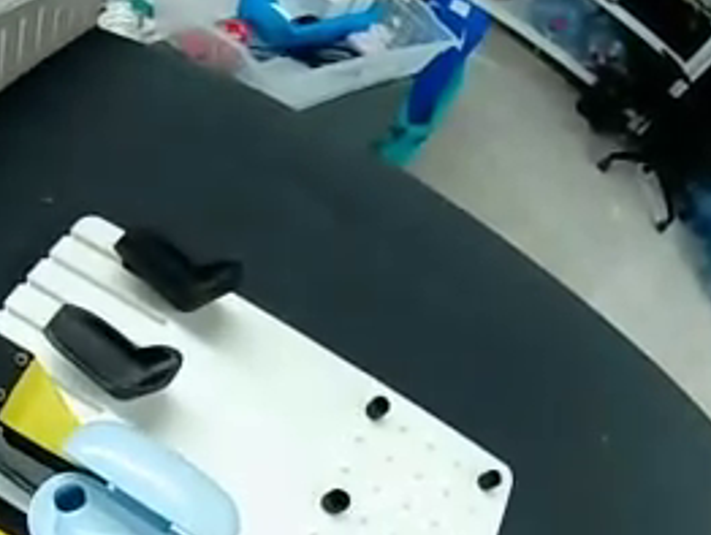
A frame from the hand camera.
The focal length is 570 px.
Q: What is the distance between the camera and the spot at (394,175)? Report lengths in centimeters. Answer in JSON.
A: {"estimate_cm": 45.7}
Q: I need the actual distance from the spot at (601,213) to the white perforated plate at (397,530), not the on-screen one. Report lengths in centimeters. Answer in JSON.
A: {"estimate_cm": 223.9}
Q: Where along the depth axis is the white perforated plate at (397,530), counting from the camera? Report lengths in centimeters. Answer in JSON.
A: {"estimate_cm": 27.4}
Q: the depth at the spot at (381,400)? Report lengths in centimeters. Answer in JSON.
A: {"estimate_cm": 30.3}
